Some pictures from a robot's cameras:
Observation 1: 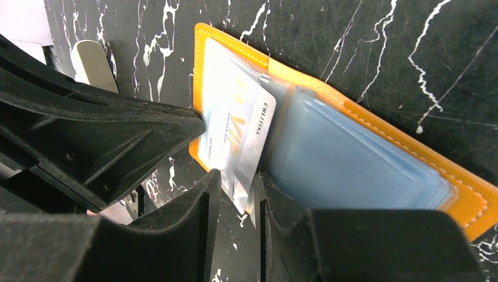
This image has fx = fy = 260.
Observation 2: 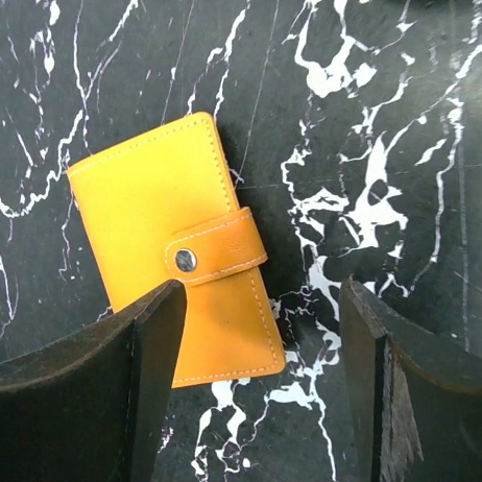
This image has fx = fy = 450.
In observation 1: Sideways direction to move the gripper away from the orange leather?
Left.
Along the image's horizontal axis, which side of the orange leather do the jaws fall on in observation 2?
Right.
